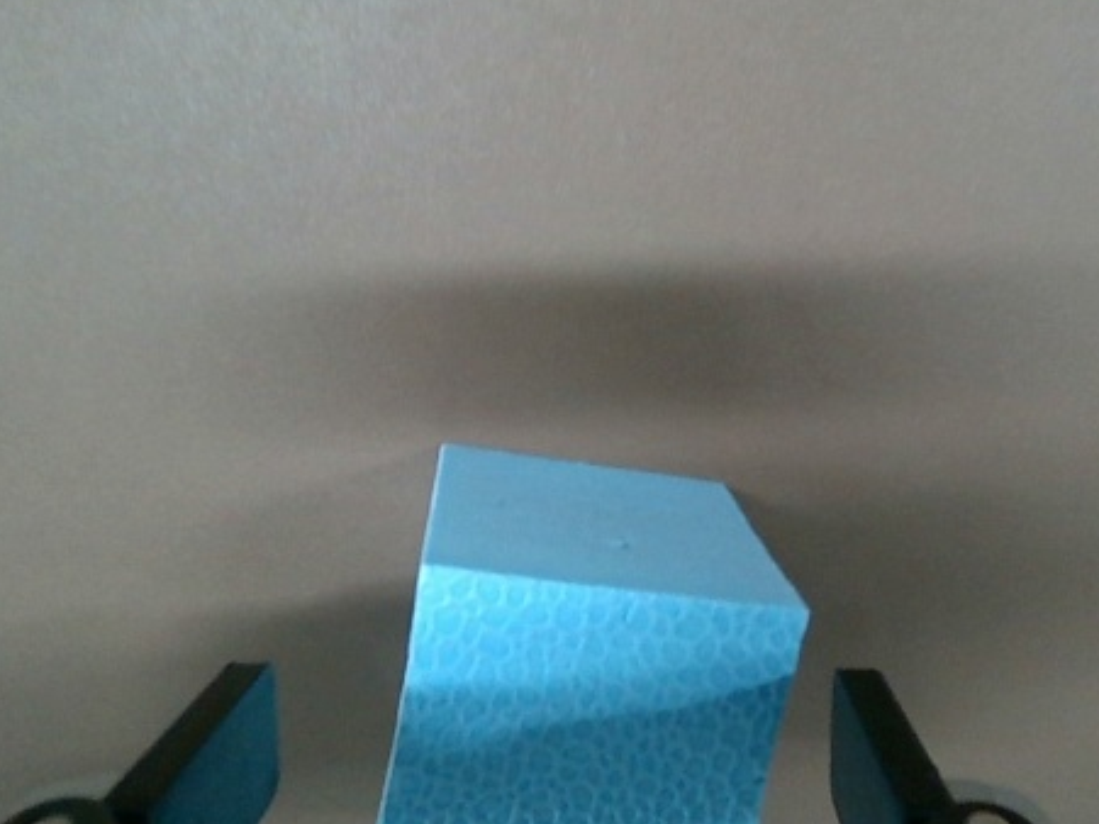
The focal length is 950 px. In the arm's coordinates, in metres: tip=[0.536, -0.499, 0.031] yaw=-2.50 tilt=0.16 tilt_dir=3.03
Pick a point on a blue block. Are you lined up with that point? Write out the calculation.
Blue block: pixel (605, 637)
Where the gripper would land: (557, 687)
Gap right in the image ≈ 0.006 m
Gap up in the image ≈ 0.023 m
Image right, in the arm's axes = (cos(yaw), sin(yaw)) = (cos(-2.50), sin(-2.50)) = (-0.801, -0.598)
Image up, in the arm's axes = (-sin(yaw), cos(yaw)) = (0.598, -0.801)
Move = gap right × image right + gap up × image up = 0.006 × (-0.801, -0.598) + 0.023 × (0.598, -0.801) = (0.009, -0.022) m
Goal = tip + move = (0.536, -0.499) + (0.009, -0.022) = (0.545, -0.521) m
Length of the move = √(0.009² + (-0.022)²) = 0.024 m
Lined up (within 0.02 m)? 0.024 ≥ 0.02, so no
